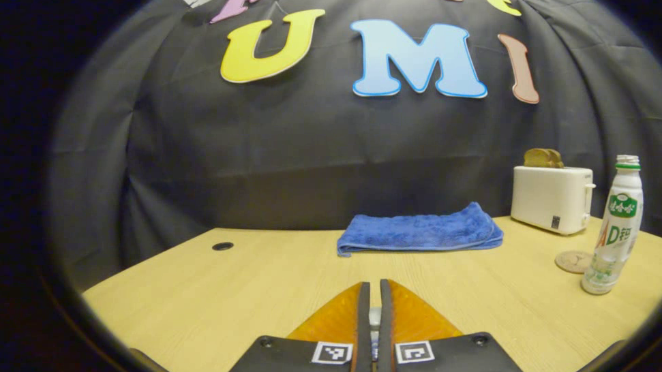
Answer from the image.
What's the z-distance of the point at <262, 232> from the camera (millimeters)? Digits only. 615
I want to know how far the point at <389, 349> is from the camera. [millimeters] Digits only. 58
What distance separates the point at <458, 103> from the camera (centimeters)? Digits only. 45.4
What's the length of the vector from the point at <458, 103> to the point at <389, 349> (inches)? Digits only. 23.2
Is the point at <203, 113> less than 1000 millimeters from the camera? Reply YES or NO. YES
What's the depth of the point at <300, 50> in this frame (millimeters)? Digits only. 494
